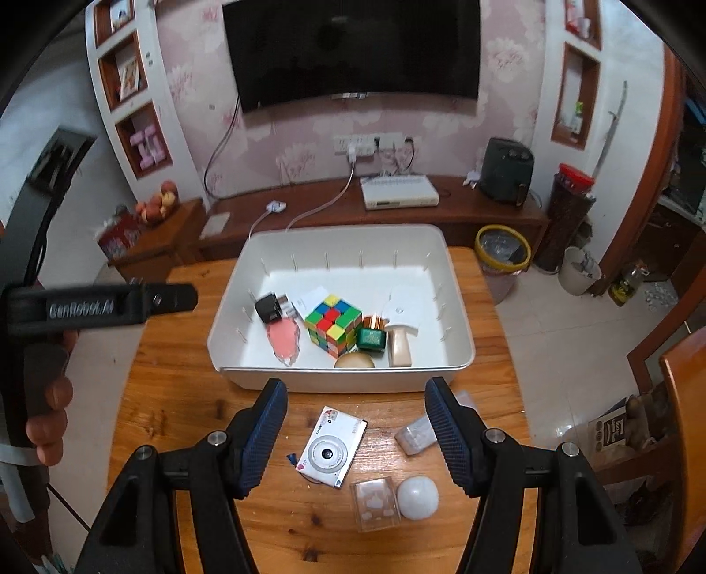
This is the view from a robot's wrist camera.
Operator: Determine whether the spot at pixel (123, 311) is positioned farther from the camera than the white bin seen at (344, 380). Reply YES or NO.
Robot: NO
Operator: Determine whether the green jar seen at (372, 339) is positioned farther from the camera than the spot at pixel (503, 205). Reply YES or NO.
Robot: NO
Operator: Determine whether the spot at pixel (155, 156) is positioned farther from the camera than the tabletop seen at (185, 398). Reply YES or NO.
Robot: YES
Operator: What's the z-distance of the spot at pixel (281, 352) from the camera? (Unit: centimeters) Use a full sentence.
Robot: From the viewpoint of this photo, the spot at pixel (281, 352) is 35.4 cm away.
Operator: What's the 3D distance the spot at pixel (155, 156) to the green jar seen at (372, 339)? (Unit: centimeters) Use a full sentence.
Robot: The green jar seen at (372, 339) lies at a distance from the spot at pixel (155, 156) of about 146.7 cm.
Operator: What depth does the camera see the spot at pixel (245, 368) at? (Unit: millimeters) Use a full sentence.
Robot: Measured from the camera, the spot at pixel (245, 368) is 270 mm away.
